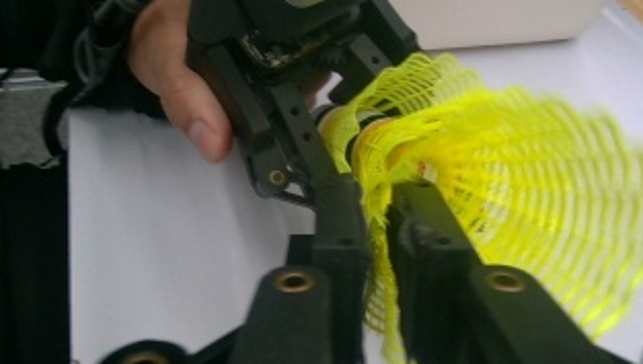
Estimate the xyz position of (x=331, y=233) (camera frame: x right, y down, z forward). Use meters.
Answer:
(0.002, 0.010, 0.084)

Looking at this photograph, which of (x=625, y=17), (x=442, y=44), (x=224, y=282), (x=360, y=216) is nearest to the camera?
(x=360, y=216)

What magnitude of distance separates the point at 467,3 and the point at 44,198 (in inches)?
13.45

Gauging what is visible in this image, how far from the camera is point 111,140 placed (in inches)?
10.21

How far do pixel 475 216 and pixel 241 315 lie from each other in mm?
117

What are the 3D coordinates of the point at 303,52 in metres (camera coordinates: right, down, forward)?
(-0.006, -0.046, 0.159)

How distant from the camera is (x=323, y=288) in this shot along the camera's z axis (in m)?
0.07

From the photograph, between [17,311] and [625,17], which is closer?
[17,311]

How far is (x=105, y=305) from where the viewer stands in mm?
205

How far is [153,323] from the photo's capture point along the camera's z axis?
0.20 meters

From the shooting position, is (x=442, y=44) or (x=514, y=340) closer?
(x=514, y=340)

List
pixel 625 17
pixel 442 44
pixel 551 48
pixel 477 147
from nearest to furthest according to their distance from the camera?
pixel 477 147 → pixel 442 44 → pixel 551 48 → pixel 625 17

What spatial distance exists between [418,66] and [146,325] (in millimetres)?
163

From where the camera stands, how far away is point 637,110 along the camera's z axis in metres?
0.34

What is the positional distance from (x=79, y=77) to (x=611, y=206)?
0.25 metres

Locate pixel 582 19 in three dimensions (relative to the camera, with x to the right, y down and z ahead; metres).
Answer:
(0.215, -0.133, 0.358)

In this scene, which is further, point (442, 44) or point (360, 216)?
point (442, 44)

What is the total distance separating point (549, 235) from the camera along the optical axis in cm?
13.7

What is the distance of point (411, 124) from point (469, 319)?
0.09 metres

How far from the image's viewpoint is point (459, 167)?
16.2cm

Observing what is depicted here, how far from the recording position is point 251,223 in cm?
23.9

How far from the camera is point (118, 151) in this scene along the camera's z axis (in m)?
0.26

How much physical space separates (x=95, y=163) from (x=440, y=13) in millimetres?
245
